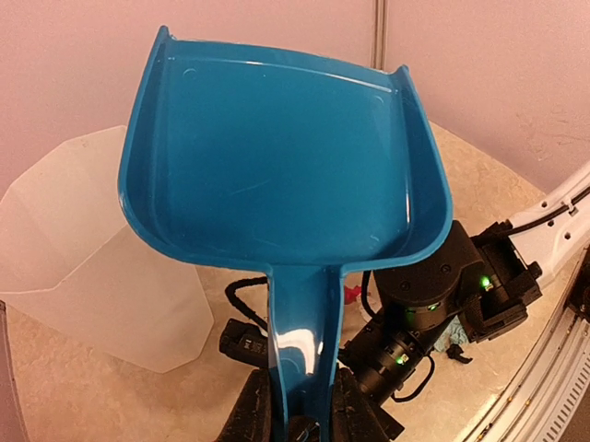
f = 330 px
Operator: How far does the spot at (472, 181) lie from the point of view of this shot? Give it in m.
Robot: About 0.624 m.
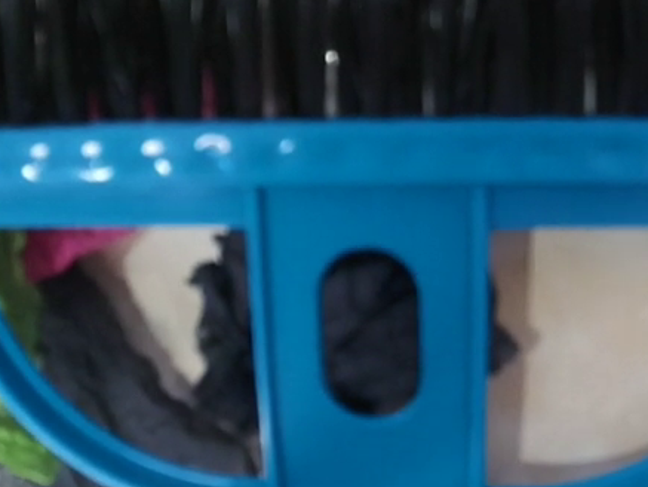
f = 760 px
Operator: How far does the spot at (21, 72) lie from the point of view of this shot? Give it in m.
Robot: About 0.081 m.
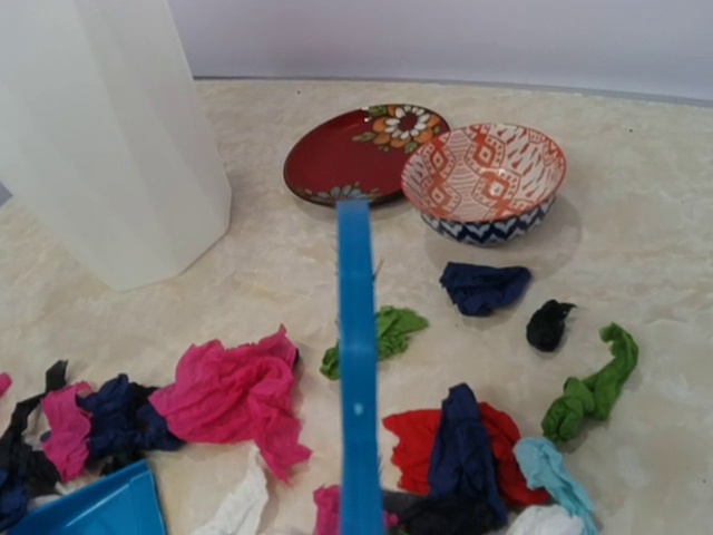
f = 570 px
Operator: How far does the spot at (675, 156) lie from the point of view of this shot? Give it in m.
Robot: About 0.436 m.
